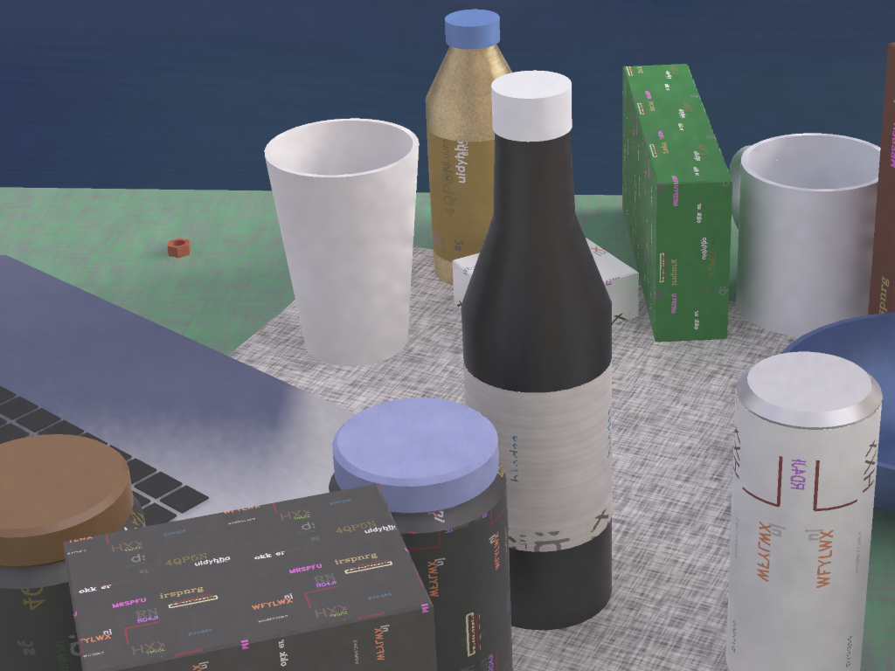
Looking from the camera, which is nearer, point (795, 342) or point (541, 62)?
point (795, 342)

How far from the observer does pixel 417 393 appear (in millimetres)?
941

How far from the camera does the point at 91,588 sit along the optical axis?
0.516m

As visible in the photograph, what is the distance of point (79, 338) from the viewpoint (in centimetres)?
98.5

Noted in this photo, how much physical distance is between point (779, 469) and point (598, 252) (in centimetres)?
37.0

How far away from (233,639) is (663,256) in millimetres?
508

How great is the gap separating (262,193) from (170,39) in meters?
0.209

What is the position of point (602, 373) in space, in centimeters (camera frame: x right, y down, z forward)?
(6.1, 1.5, 71.8)

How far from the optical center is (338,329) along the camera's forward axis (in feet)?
3.141

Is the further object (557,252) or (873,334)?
(873,334)

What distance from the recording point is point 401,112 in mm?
1332

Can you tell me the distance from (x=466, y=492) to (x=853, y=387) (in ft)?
0.486

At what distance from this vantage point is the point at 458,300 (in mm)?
1021

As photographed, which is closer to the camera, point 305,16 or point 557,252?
point 557,252

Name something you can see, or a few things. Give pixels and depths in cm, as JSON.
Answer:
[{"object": "mug", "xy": [804, 230], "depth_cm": 94.7}, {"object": "bottle", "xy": [544, 360], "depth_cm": 69.9}]

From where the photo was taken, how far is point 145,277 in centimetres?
107.9

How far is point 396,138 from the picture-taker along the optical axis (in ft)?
3.162

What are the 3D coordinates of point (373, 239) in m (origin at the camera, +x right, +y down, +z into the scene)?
(-0.038, -0.049, 0.930)
